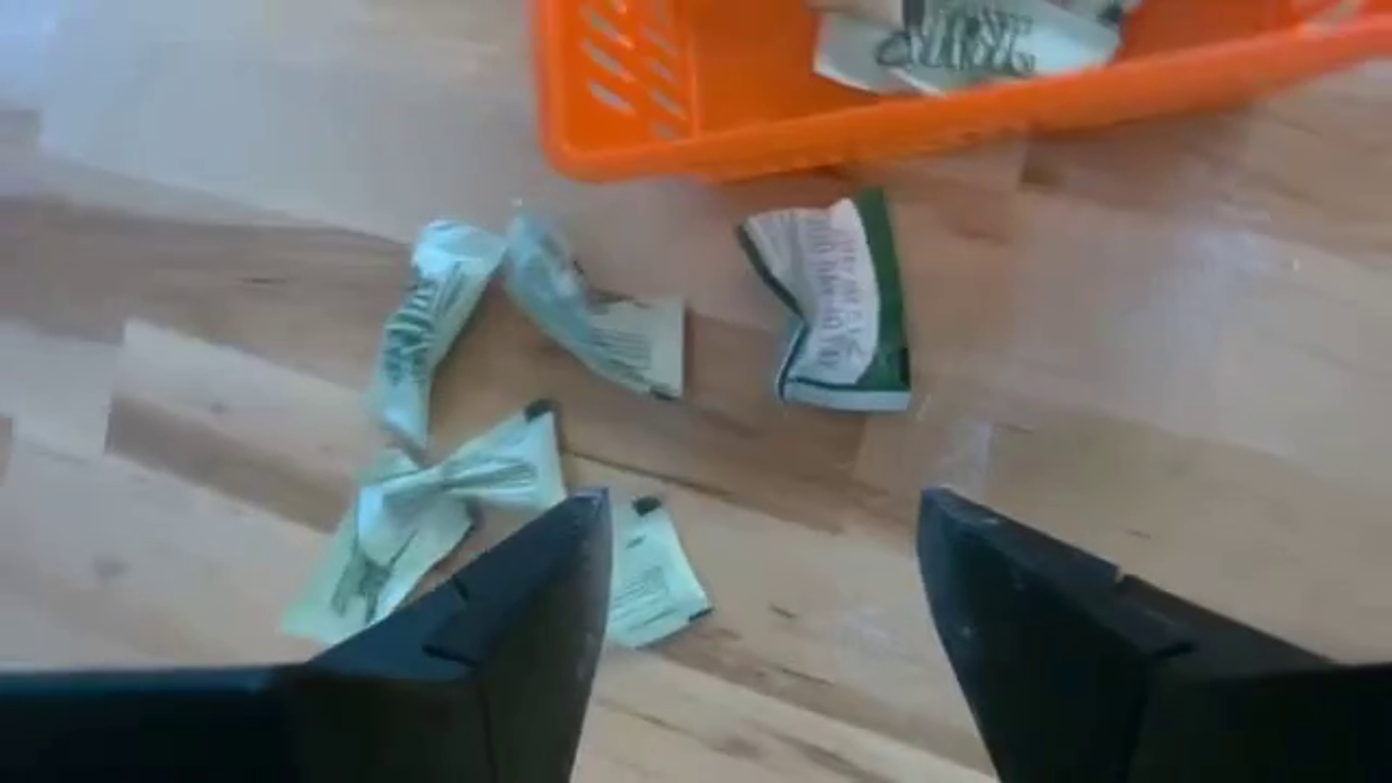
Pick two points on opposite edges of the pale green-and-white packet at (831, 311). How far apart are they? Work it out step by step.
True size ≈ 4.8 cm
Endpoints: (809, 210), (853, 410)
Apparent size = √((853 − 809)² + (410 − 210)²) = 205 px
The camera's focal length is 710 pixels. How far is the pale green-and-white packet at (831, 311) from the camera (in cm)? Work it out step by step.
Depth = focal length × true size ÷ apparent size = 710 × 4.8 ÷ 205 = 16.6 cm
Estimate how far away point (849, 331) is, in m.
0.164
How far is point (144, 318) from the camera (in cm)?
22.3
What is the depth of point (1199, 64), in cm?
10.0
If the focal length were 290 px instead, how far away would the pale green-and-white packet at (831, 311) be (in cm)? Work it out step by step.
Depth = focal length × true size ÷ apparent size = 290 × 4.8 ÷ 205 = 6.8 cm
